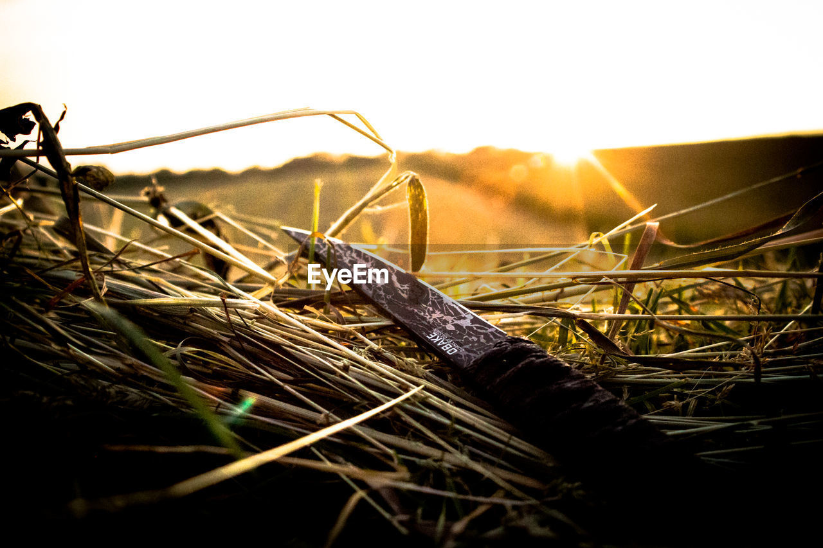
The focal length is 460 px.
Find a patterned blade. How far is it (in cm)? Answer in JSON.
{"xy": [409, 302], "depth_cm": 17.8}
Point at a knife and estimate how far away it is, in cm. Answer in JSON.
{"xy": [512, 375], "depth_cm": 14.3}
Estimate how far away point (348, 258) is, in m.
0.193
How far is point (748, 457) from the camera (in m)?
0.139
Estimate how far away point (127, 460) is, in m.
0.125
